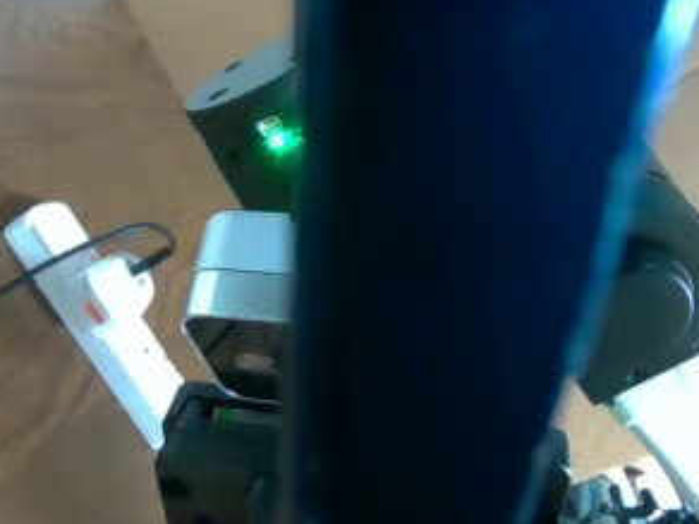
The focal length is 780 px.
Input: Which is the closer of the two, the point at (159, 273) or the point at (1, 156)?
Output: The closer one is the point at (1, 156).
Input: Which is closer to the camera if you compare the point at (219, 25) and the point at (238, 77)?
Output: The point at (238, 77), it seems.
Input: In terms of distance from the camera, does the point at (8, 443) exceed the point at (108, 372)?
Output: No
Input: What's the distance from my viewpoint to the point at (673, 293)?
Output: It's roughly 226 mm from the lens.
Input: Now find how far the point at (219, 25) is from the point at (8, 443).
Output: approx 625 mm
